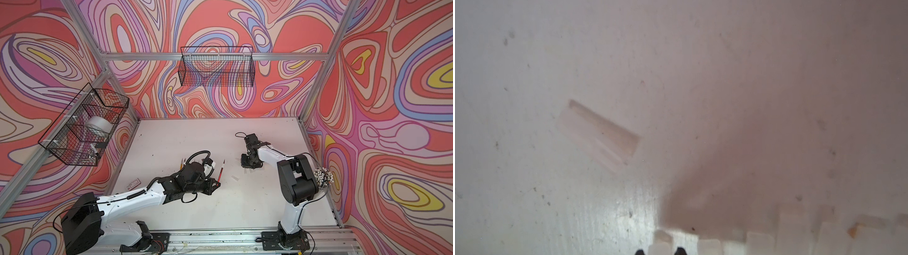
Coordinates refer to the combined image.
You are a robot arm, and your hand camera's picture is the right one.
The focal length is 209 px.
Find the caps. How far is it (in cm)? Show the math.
Position in the image: (598, 131)
Edges: (559, 116), (631, 157)
Size in the image = sqrt((631 - 559)**2 + (157 - 116)**2) = 83 px
True size ~ 4.3 cm
Depth = focal length * true size / size in the image = 209 * 4.3 / 83 = 10.8 cm
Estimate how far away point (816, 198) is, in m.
0.092
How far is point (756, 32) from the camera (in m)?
0.084
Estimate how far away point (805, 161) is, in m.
0.089
